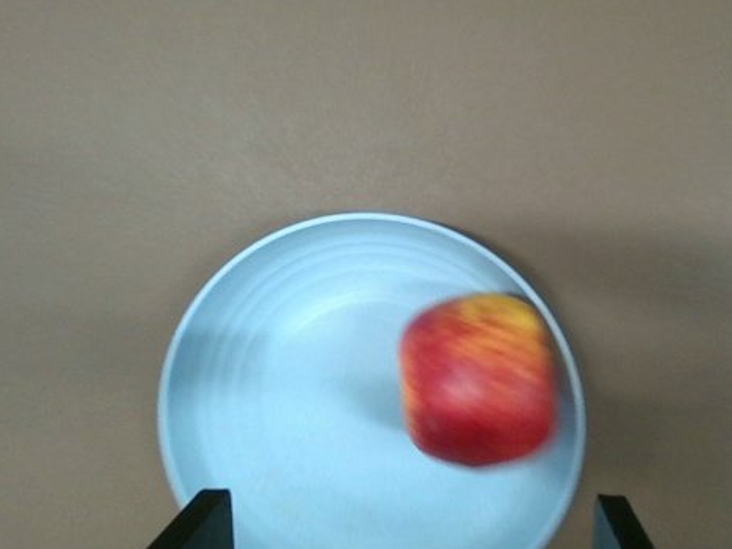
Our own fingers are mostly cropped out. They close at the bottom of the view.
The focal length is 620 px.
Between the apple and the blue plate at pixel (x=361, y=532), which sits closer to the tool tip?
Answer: The apple — that one's closer.
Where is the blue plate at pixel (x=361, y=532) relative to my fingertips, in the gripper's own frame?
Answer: Go 3.6 cm to the left, 6.9 cm down and 13.9 cm forward.
